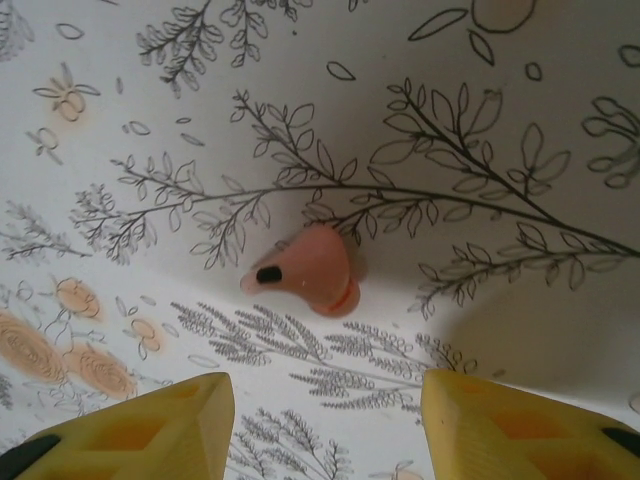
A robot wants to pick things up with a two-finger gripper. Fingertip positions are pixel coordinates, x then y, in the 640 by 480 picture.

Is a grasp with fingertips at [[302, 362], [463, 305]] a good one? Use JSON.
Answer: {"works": false, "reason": "misses"}

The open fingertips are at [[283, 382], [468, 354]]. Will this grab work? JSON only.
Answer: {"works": false, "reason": "misses"}

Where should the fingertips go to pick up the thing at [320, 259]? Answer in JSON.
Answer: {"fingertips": [[222, 284], [425, 235]]}

